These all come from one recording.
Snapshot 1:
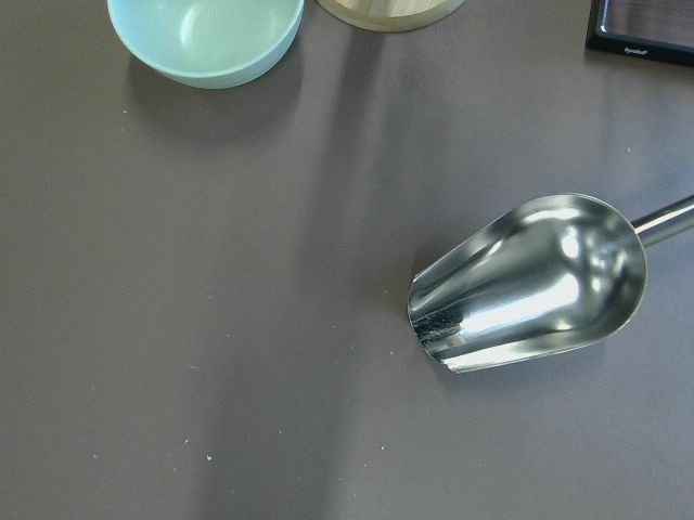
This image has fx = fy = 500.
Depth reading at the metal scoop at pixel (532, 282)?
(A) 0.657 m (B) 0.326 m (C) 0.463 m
(B)
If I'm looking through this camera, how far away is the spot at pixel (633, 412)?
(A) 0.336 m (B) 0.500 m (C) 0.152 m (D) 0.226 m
(A)
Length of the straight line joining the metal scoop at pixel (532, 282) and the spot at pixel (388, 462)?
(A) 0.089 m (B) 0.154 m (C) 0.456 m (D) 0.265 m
(B)
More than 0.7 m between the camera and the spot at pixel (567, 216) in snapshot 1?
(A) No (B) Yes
(A)
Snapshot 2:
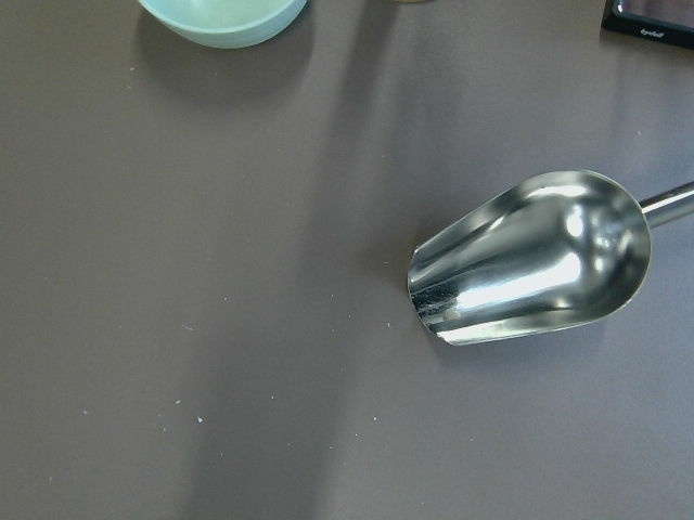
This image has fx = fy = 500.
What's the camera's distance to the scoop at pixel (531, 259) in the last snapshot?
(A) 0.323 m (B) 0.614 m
(A)
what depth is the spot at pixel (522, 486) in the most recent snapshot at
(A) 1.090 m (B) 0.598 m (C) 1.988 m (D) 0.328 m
(D)
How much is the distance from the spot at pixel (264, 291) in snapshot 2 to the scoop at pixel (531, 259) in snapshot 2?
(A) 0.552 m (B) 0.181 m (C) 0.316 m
(B)
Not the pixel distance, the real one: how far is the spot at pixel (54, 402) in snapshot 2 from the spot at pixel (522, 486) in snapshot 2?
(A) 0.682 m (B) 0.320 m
(B)
